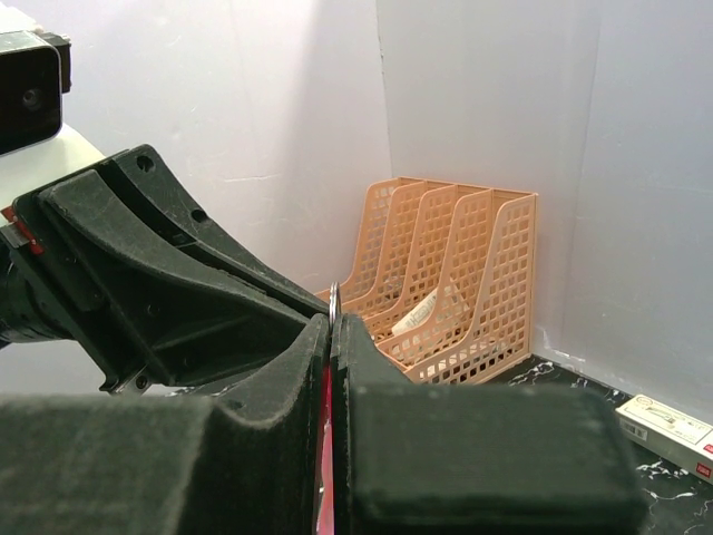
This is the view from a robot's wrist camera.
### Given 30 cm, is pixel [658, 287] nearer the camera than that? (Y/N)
N

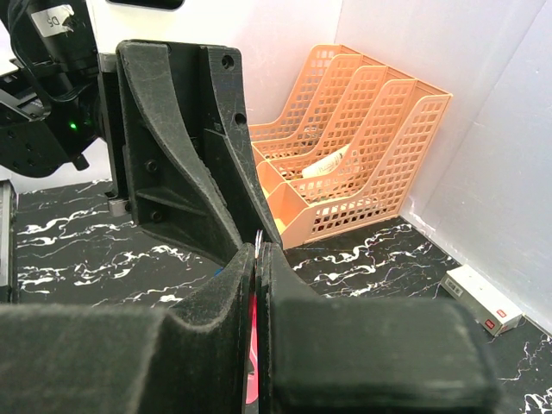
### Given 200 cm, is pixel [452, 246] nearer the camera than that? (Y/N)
Y

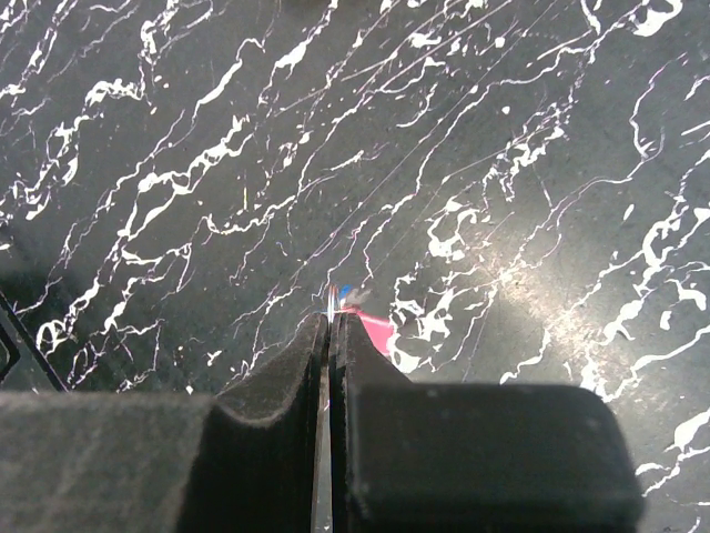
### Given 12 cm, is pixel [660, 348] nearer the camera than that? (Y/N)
N

